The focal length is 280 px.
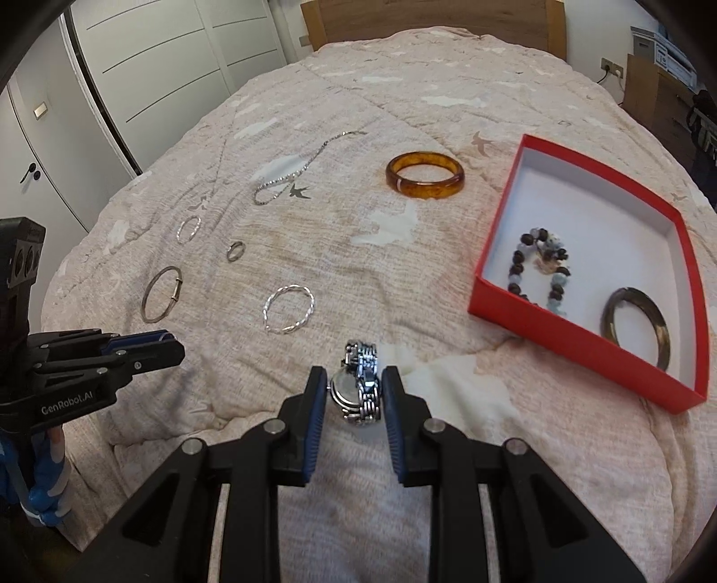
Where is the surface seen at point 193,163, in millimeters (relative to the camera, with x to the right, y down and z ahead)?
(-309, -268, 413)

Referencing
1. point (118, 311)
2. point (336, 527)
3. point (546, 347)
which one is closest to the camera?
point (336, 527)

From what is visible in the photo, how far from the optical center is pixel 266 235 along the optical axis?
230 millimetres

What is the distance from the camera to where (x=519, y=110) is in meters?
0.34

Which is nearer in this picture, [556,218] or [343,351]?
[343,351]

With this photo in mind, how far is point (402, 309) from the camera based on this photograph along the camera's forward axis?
0.17 metres

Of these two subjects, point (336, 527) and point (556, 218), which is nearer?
point (336, 527)

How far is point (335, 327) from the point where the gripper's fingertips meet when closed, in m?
0.05

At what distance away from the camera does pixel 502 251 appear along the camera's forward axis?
0.18 metres

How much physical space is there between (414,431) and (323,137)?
37.4cm

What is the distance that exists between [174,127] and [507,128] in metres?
1.35

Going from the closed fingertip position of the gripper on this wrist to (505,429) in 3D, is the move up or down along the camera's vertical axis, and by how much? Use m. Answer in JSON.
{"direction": "down", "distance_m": 0.024}

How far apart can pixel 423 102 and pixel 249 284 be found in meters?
0.42

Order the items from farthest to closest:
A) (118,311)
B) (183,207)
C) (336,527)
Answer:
(183,207)
(118,311)
(336,527)

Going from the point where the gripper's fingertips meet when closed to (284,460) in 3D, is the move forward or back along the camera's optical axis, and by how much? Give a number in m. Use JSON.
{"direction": "back", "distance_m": 0.064}

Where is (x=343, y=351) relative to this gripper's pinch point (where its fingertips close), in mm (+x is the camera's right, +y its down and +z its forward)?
(-7, -8, 30)

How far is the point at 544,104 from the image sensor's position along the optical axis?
0.36m

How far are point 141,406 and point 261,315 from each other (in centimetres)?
14.2

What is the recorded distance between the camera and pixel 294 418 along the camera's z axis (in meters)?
0.08

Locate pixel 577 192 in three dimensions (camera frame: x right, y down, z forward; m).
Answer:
(0.227, -0.112, 0.195)

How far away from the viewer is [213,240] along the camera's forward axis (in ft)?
0.81

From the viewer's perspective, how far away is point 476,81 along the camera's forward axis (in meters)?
0.46

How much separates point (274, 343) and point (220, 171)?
1.058 feet

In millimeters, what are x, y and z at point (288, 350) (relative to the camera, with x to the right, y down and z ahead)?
(-42, 31, 169)

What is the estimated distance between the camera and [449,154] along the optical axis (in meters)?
0.25

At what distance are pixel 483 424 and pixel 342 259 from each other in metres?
0.14

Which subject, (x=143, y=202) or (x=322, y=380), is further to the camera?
(x=143, y=202)
